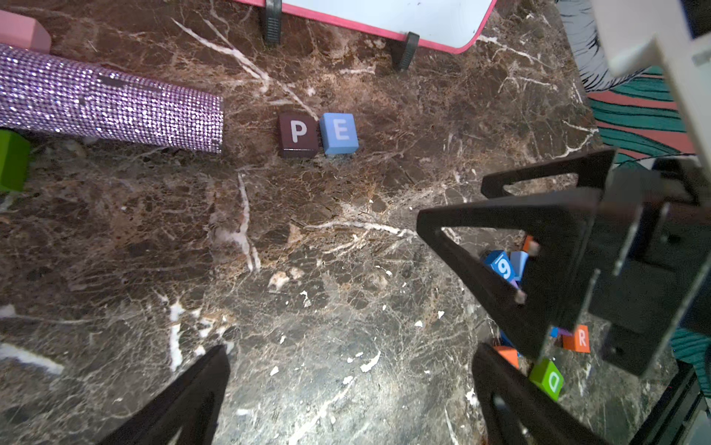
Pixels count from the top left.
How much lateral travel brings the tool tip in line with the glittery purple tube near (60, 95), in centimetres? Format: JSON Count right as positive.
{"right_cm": -15.0}

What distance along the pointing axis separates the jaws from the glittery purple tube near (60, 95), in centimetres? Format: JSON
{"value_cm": 8.0}

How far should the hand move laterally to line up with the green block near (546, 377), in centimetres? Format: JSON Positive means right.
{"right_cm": 21.6}

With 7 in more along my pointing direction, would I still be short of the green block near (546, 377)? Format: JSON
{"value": false}

